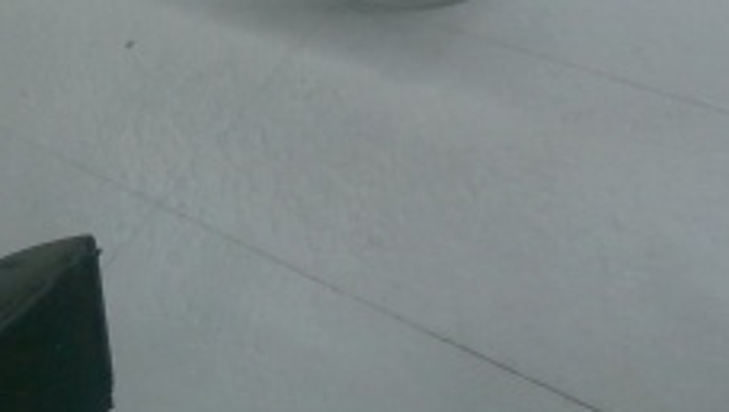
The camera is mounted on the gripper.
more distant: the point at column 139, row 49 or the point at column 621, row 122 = The point at column 139, row 49.
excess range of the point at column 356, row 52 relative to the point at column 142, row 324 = 4.7 cm.
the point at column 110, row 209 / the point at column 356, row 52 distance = 8.4 cm.
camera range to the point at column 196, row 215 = 18.1 cm.
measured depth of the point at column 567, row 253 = 16.4 cm.
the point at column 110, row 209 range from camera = 18.5 cm.
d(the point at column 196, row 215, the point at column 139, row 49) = 7.1 cm.
